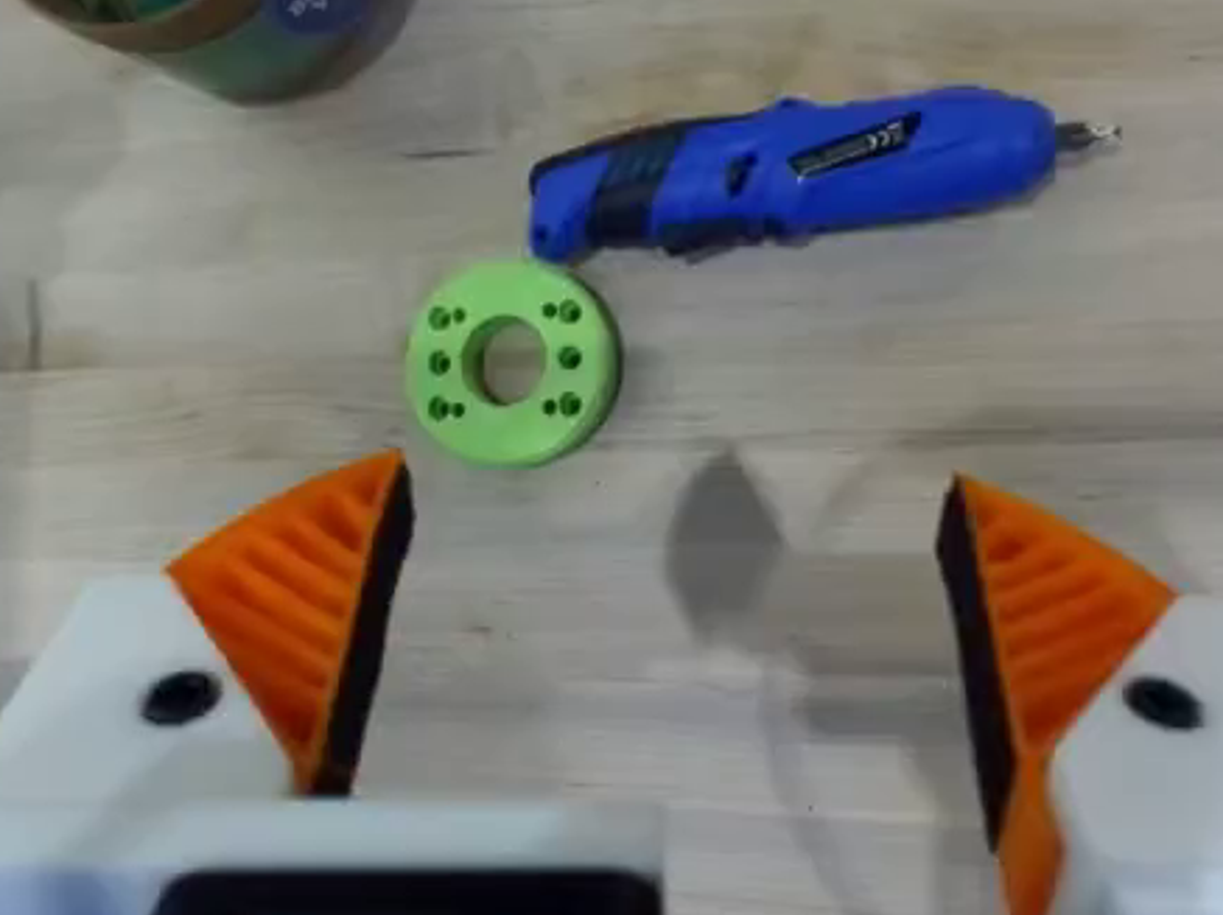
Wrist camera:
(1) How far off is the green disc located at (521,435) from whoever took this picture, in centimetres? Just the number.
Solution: 42.0
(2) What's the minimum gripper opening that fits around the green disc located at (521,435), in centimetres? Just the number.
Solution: 9.1
